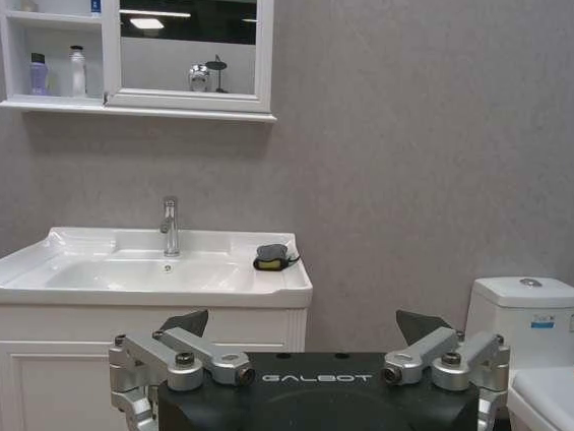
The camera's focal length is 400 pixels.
Query: distance from camera to pixel <87, 221>? No need to be exact.
Result: 131 centimetres
Query: Pixel <255, 8> is how far from pixel <323, 95>? No need to be exact.
Result: 33 centimetres
Query: Find the distance between pixel <433, 132> and the camera. No need to be exact.
Result: 137 centimetres
Query: Estimate the distance between the camera and pixel <323, 95>. No need to be exact.
Result: 132 centimetres
Query: How far is pixel <475, 240> from me, looking through this camera? No need to be exact.
Result: 145 centimetres
Query: How far away does pixel <226, 312> sit from the point where this was shot? No need to be exact.
Result: 92 centimetres
